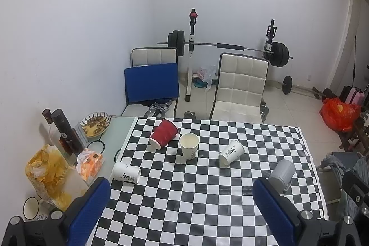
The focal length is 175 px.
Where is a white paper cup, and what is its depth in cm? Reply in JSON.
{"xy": [188, 145], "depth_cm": 65.7}
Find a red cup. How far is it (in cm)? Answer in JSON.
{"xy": [164, 133], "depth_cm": 72.0}
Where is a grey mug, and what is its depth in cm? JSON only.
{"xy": [281, 174], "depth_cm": 54.5}
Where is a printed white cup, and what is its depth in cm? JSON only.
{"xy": [231, 152], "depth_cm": 64.6}
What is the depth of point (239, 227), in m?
0.48
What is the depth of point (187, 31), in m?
2.09
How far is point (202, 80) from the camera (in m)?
2.36
